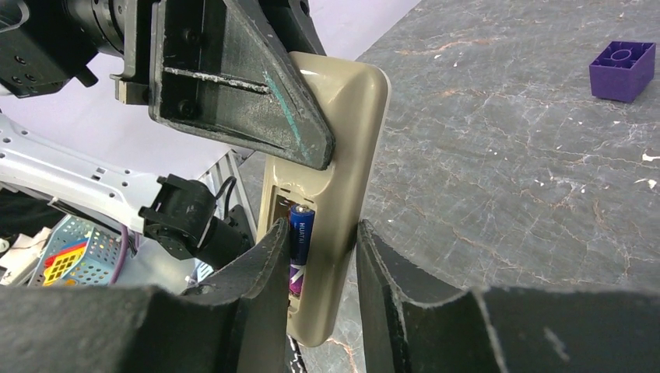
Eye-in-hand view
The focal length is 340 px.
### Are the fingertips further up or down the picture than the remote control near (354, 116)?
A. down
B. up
A.

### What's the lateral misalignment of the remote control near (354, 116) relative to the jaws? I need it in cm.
1.1 cm to the right.

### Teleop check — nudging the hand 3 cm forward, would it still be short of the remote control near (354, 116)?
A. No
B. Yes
A.

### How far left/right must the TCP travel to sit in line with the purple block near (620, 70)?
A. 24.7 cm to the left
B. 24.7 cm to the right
B.

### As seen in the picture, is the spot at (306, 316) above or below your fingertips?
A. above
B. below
B.

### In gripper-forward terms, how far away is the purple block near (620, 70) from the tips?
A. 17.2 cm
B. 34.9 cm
A.

